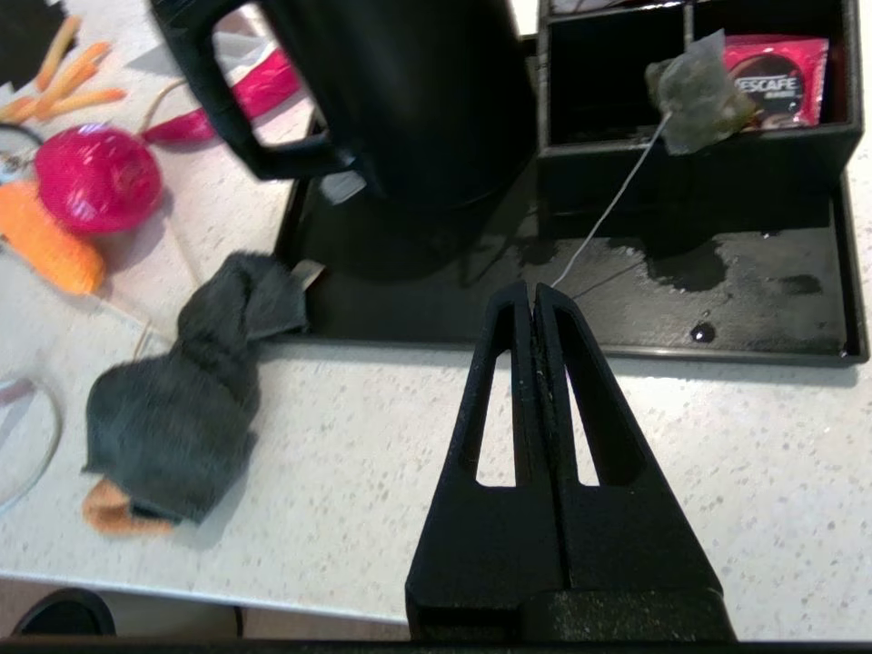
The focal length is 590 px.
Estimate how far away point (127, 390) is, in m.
0.339
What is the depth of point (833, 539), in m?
0.290
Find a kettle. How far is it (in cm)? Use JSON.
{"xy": [412, 69], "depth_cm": 30.2}
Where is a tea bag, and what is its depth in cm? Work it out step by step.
Location: (695, 96)
Edge pixels: (679, 55), (717, 141)
Size in pixels = √((717 - 679)² + (141 - 55)²) = 94 px
Actual size ≈ 4.6 cm
Depth = focal length · actual size / size in pixels = 590 · 4.6 / 94 = 28.9 cm
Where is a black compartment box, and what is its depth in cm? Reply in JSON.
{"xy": [767, 166], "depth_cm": 31.8}
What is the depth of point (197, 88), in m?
0.290
